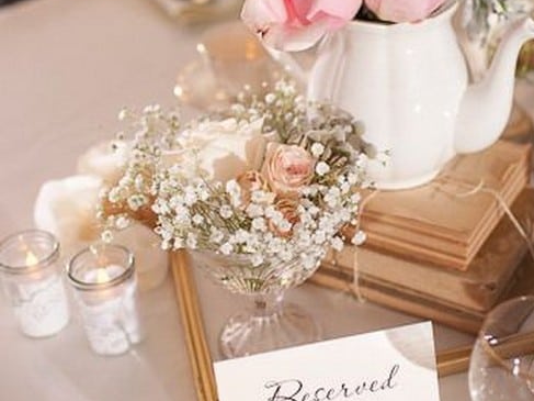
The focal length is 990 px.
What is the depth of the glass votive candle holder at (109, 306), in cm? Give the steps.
Edge pixels: (98, 242), (109, 356)
Physical size ≈ 11.4 cm
Size in pixels = sqrt((109 - 98)^2 + (356 - 242)^2) = 115 px
Depth = focal length * physical size / size in pixels = 990 * 11.4 / 115 = 98.1 cm
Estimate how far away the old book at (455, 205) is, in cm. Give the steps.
Edge pixels: (364, 243), (529, 179)
Physical size ≈ 17.8 cm
Size in pixels = sqrt((529 - 364)^2 + (243 - 179)^2) = 177 px
Depth = focal length * physical size / size in pixels = 990 * 17.8 / 177 = 99.6 cm
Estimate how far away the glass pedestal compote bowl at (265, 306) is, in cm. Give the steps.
Edge pixels: (214, 253), (242, 357)
Physical size ≈ 10.9 cm
Size in pixels = sqrt((242 - 214)^2 + (357 - 253)^2) = 108 px
Depth = focal length * physical size / size in pixels = 990 * 10.9 / 108 = 99.9 cm
